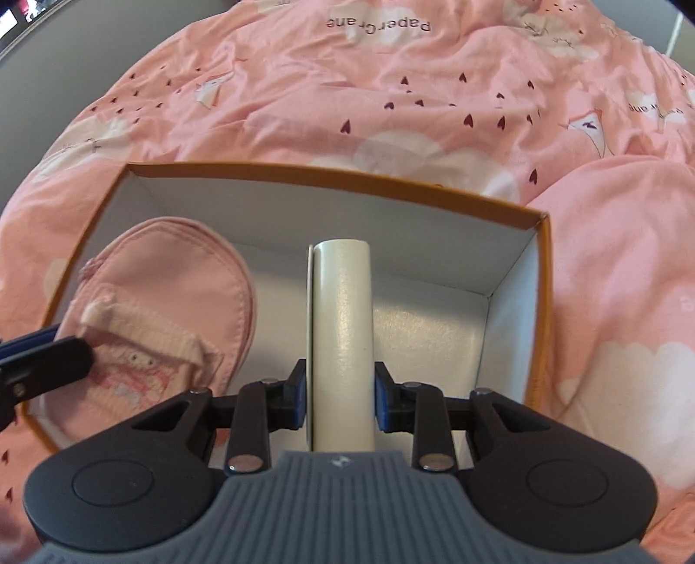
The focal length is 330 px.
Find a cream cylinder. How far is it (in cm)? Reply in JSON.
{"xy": [343, 330], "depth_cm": 12.5}
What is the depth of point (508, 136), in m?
0.267
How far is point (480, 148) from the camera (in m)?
0.271
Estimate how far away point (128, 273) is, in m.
0.118
